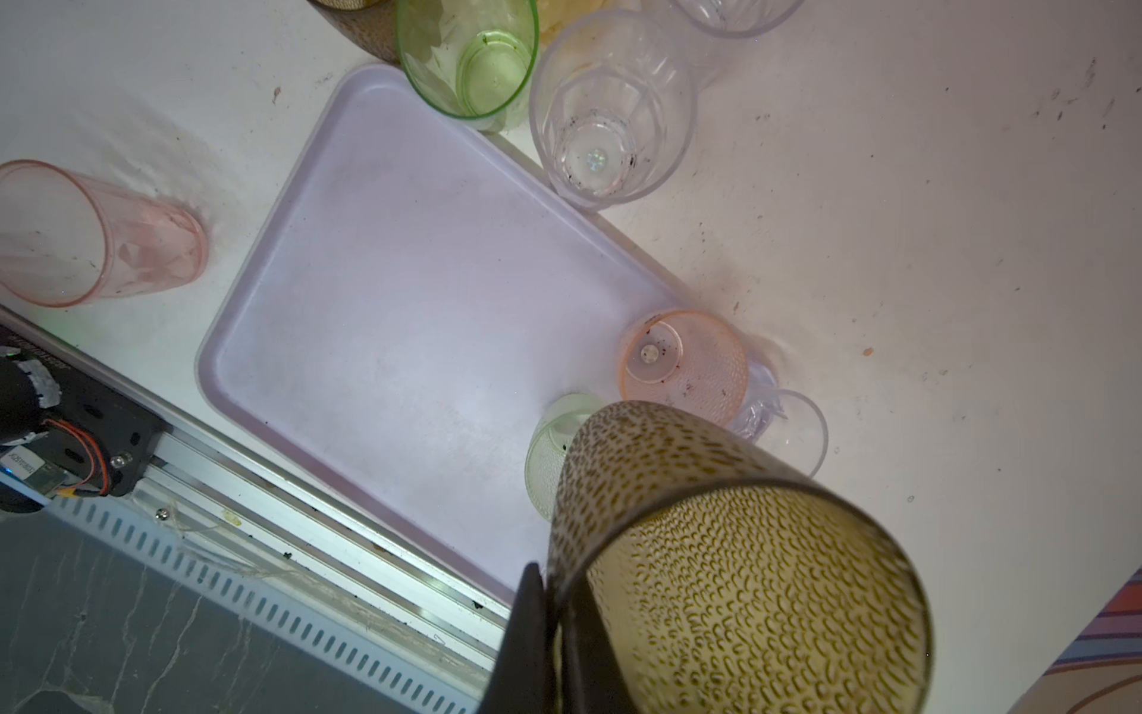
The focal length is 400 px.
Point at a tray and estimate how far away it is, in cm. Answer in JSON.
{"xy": [430, 301], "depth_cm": 30.4}
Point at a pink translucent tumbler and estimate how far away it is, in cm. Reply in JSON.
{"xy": [144, 251], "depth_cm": 24.9}
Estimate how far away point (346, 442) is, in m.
0.320
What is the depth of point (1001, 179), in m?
0.294
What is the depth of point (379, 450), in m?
0.321
